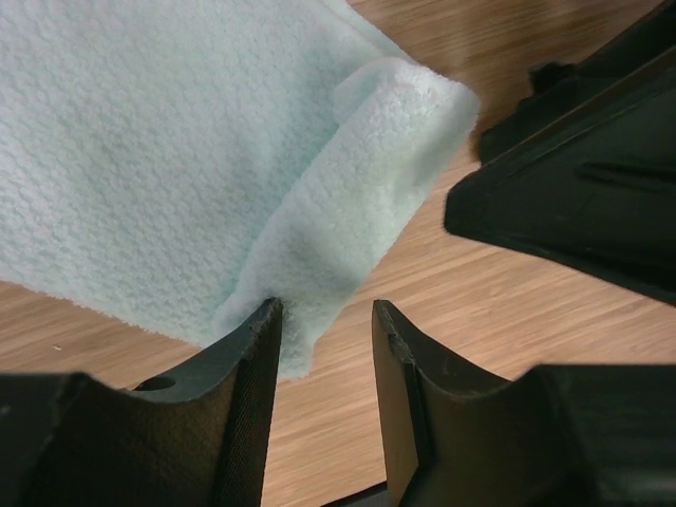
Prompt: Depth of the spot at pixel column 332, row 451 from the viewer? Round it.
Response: 22 cm

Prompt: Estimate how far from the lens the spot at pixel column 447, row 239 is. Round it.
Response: 17 cm

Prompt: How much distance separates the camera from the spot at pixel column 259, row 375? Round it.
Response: 10 cm

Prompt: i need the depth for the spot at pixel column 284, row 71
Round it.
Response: 13 cm

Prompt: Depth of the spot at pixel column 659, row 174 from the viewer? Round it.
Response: 9 cm

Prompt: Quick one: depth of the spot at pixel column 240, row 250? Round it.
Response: 15 cm

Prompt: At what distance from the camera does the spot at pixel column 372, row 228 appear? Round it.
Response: 14 cm

